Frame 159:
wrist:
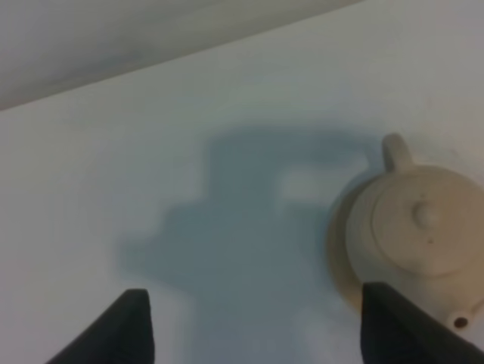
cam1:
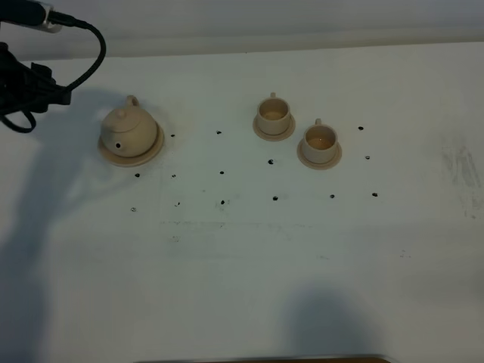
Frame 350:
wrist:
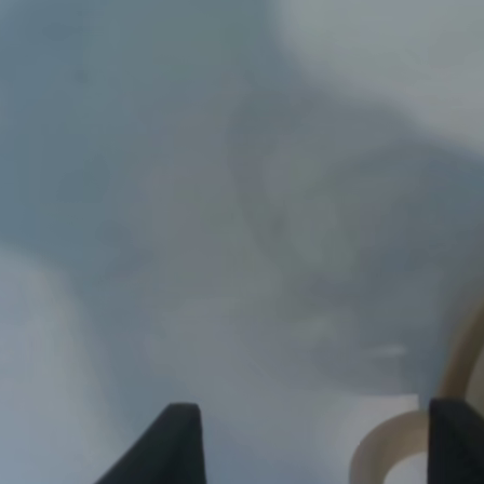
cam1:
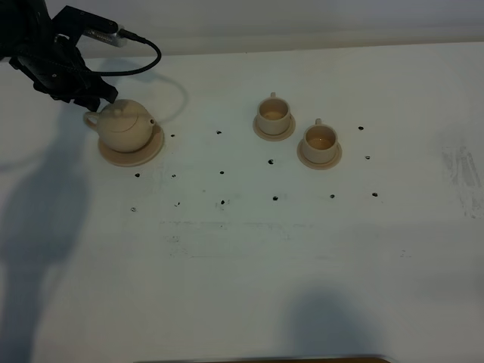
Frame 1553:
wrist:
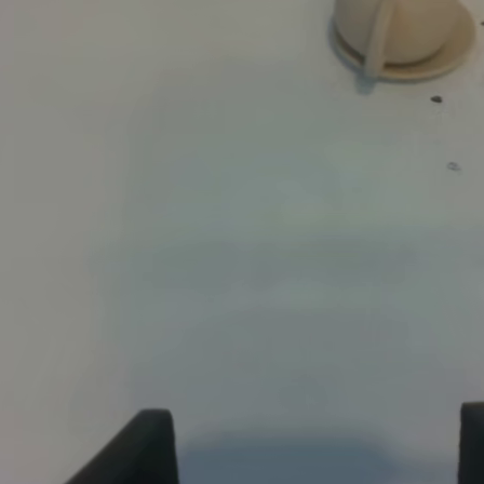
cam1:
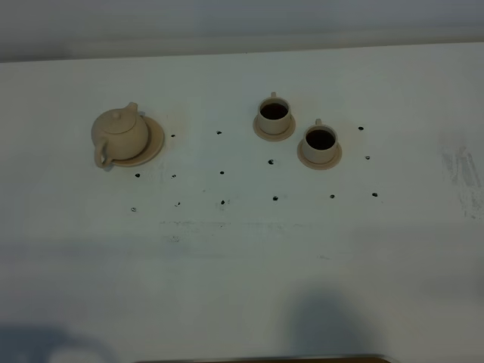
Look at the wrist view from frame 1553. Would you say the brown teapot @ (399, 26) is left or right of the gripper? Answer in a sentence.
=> In the photo, the brown teapot @ (399, 26) is found to the right of the gripper.
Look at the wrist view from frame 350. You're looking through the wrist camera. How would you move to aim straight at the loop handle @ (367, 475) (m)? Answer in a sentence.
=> To center the loop handle @ (367, 475) on the tool axis, the gripper moves 0.019 m to the right and 0.069 m down.
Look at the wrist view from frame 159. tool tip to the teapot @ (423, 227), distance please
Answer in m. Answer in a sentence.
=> Measured at the fingertips, my distance to the teapot @ (423, 227) is 0.164 m.
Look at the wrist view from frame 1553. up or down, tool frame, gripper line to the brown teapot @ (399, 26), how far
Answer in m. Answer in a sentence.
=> Viewed through the wrist-mounted camera, the brown teapot @ (399, 26) is displaced vertically from the gripper's boresight by 0.045 m up.
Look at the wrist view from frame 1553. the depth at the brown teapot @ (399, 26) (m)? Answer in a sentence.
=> The distance between the lens and the brown teapot @ (399, 26) is 0.452 m.
